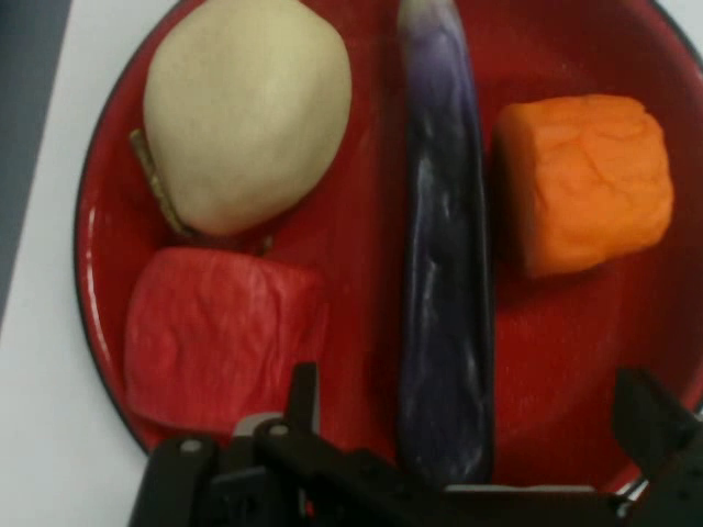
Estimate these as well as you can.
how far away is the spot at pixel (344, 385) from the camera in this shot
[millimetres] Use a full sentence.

The spot at pixel (344, 385) has a depth from the camera of 271 millimetres.

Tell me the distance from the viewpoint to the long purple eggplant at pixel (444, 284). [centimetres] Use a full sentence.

The depth of the long purple eggplant at pixel (444, 284) is 23.1 centimetres.

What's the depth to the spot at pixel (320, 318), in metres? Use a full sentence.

The spot at pixel (320, 318) is at a depth of 0.248 metres.

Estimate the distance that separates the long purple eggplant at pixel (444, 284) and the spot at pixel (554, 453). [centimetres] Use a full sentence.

The long purple eggplant at pixel (444, 284) and the spot at pixel (554, 453) are 7.7 centimetres apart.

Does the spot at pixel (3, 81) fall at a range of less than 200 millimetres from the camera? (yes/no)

No.

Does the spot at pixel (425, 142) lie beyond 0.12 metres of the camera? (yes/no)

Yes.

